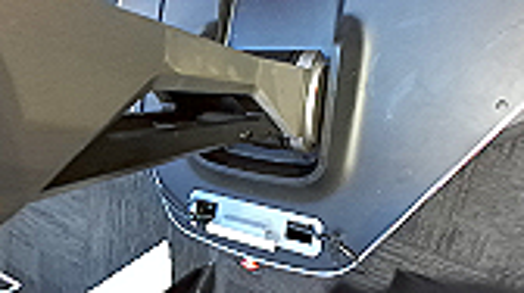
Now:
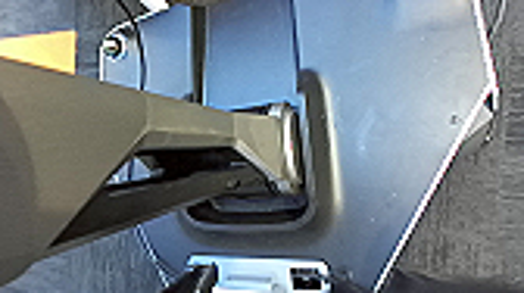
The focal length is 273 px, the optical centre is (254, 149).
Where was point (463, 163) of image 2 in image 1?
[494, 155]
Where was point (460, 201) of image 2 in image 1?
[480, 191]
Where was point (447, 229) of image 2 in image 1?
[459, 216]
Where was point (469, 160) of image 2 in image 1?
[502, 153]
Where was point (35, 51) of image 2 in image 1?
out of view
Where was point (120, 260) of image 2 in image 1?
[134, 197]
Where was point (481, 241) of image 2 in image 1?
[492, 234]
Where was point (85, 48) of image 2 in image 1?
out of view
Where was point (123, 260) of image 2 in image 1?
[137, 198]
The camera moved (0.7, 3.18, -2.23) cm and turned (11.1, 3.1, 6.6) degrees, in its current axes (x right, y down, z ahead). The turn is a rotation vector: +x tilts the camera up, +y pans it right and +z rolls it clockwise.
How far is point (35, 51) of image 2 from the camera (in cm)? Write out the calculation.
In image 1: out of view, so can't triangulate
Depth ≈ 99.3 cm
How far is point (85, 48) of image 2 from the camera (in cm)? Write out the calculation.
In image 1: out of view, so can't triangulate
Depth ≈ 93.6 cm
